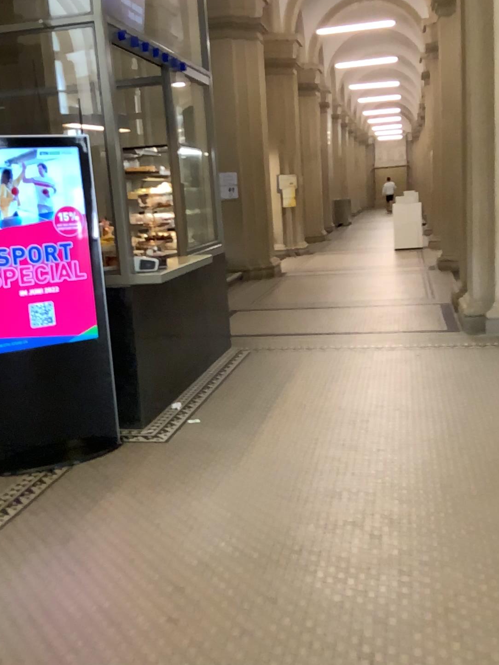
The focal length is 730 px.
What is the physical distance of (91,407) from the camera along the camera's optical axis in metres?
4.42

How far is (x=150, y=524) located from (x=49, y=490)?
74cm

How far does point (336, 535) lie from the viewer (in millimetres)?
3083

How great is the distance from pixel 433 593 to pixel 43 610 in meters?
1.40

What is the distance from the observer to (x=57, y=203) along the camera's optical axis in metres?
4.12

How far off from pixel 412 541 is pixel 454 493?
0.52m

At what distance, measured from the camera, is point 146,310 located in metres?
4.75

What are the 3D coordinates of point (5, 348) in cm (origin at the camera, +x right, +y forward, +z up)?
(-136, 405, -9)

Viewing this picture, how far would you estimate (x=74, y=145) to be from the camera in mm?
4178

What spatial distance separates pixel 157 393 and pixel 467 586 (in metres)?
2.72

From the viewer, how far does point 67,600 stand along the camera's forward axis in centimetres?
271

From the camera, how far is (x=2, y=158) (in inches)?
155

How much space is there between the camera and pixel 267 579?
9.06 feet

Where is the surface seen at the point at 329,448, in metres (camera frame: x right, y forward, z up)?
(0.45, 4.09, -0.65)

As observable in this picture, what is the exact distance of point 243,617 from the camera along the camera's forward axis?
253 centimetres

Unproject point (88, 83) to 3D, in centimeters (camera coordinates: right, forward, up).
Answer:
(-95, 429, 148)
